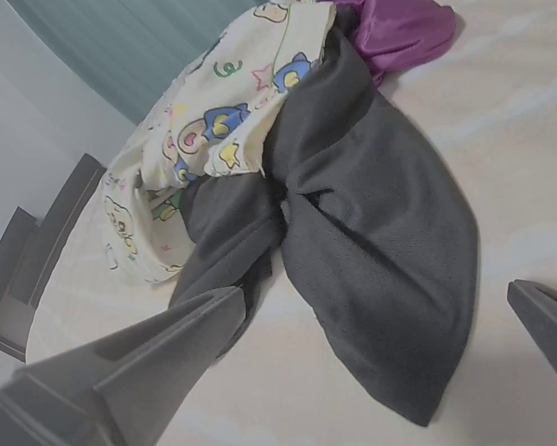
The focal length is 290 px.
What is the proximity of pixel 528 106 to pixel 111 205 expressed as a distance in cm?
31.0

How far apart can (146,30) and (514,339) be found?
2.155m

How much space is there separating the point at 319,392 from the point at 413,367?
1.97 inches

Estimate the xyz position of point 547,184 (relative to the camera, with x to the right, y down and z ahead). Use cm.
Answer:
(11.1, -1.0, 8.8)

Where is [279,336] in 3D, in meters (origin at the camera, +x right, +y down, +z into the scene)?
(-0.001, 0.063, 0.168)

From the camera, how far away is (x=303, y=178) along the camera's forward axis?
0.554 feet

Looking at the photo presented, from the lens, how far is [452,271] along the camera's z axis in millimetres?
106

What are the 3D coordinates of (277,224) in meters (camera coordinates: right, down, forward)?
(0.000, 0.001, 0.181)

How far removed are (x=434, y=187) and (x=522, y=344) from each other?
0.078 m

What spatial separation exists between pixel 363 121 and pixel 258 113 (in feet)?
0.227

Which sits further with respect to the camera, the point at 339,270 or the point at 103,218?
the point at 103,218

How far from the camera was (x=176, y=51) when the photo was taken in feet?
5.520

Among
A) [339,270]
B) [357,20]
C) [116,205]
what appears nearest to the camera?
[339,270]

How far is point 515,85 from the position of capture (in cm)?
11.3

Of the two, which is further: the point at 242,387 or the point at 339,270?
the point at 242,387

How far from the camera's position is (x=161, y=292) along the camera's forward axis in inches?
11.66

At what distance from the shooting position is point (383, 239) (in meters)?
0.133

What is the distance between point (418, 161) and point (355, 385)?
0.110 meters

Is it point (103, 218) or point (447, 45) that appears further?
point (103, 218)

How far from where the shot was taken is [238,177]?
196 millimetres

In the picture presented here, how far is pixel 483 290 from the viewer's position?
0.098m

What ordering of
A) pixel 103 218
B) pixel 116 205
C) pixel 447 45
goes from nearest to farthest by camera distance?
pixel 447 45
pixel 116 205
pixel 103 218

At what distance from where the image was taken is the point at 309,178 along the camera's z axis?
6.62 inches
